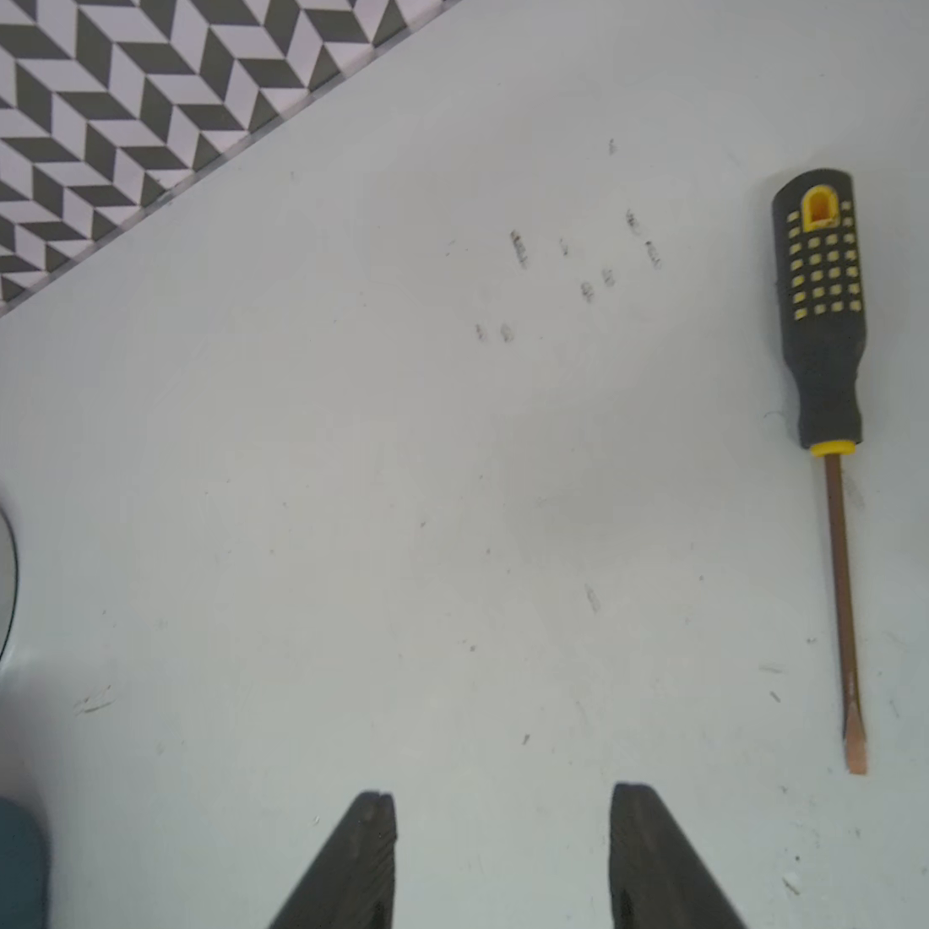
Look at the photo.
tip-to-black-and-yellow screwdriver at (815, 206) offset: 117 mm right / 81 mm up / 158 mm forward.
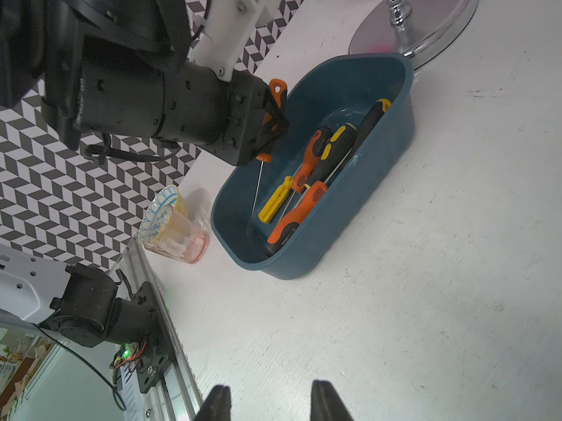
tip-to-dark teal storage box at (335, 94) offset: 98 mm right / 93 mm up / 319 mm forward.
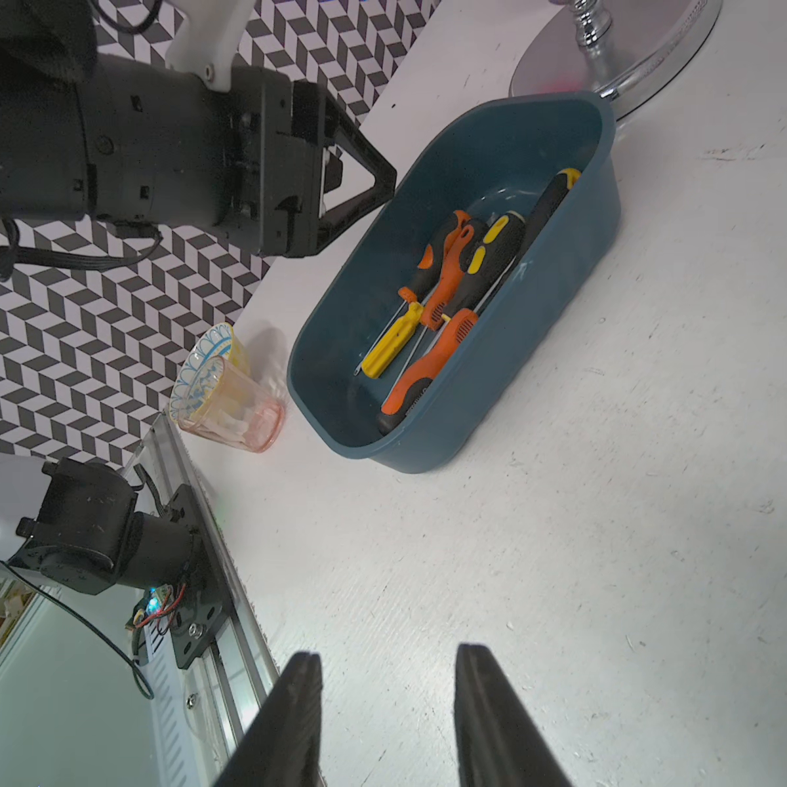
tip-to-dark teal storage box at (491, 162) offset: 95 mm right / 97 mm up / 319 mm forward.
